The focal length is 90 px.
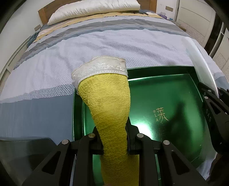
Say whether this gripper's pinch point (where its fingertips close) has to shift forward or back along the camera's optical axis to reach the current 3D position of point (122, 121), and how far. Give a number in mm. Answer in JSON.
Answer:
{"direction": "back", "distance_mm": 51}

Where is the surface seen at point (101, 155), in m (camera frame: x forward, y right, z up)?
(0.071, -0.013, -0.055)

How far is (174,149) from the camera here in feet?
0.179

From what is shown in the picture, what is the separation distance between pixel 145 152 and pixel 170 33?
573 mm

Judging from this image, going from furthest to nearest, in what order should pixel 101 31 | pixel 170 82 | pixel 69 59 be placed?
pixel 101 31, pixel 69 59, pixel 170 82

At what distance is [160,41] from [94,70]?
0.333 m

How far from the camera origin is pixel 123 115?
8.2 cm

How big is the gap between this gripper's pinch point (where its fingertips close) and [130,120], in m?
0.033

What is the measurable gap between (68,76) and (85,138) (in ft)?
0.598

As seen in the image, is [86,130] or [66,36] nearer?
[86,130]

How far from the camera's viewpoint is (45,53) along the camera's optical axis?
291 millimetres

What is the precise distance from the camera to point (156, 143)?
70mm

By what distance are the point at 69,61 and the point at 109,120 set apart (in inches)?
9.65

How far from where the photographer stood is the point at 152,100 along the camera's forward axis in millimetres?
161

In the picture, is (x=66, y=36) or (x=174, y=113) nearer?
(x=174, y=113)

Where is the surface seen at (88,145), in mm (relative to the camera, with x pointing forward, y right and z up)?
(65, -23, -41)

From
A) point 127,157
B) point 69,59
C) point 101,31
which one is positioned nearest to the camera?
point 127,157

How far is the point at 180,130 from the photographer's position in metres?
0.131

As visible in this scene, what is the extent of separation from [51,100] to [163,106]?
0.248m

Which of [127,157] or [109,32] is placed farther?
[109,32]

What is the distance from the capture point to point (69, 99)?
17.0 centimetres

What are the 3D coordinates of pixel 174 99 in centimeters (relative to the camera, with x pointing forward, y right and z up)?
(15.9, 12.7, -0.4)

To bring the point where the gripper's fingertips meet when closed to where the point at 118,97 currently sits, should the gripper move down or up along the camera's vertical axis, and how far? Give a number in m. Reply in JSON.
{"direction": "up", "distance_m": 0.035}

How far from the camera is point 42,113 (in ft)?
0.515

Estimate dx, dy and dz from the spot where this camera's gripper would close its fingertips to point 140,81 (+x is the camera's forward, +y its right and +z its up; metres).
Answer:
(0.052, 0.055, 0.070)

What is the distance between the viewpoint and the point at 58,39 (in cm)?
36.4

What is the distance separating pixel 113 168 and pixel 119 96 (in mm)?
74
